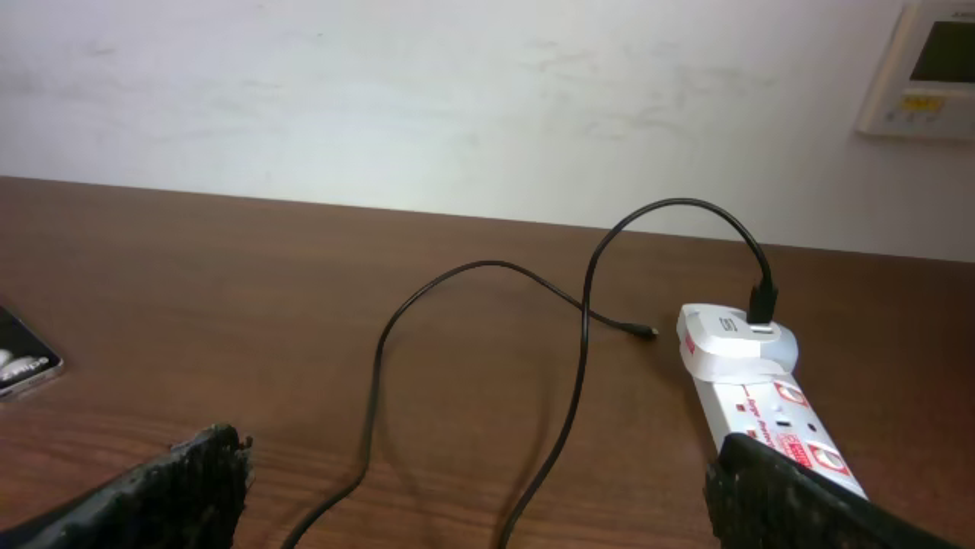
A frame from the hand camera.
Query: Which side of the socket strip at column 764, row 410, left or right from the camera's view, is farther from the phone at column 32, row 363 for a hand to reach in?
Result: right
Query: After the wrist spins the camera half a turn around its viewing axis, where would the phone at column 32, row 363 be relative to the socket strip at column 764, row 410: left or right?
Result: right
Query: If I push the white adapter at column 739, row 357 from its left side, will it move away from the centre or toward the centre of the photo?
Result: away from the centre
